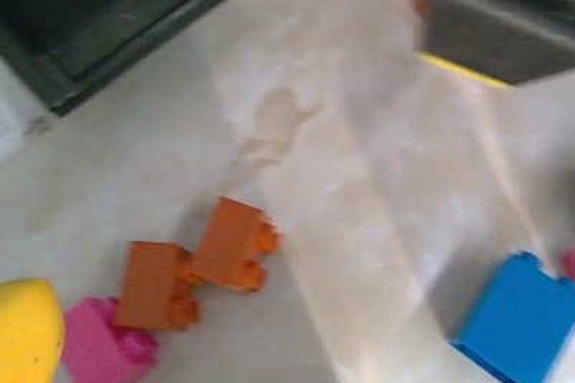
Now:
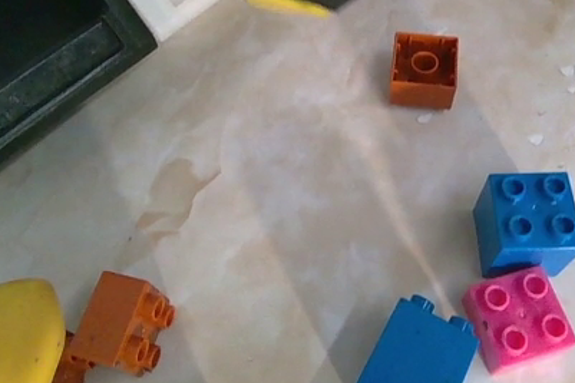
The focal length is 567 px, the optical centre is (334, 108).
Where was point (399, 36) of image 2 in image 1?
out of view
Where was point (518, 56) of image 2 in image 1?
out of view
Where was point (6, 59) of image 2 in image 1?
out of view
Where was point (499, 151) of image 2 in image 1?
out of view
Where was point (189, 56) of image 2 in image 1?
out of view
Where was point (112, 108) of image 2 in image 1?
[216, 29]
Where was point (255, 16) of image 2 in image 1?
out of view
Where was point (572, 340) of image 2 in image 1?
out of view
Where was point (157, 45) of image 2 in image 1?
out of view
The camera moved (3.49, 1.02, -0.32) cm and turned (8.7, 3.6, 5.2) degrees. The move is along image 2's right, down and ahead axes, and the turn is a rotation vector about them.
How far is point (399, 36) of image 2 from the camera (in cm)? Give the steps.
Same point in image 1: out of view, so can't triangulate
Depth: about 28.4 cm
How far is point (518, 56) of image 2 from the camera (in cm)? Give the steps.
Same point in image 1: out of view, so can't triangulate
Depth: about 30.4 cm
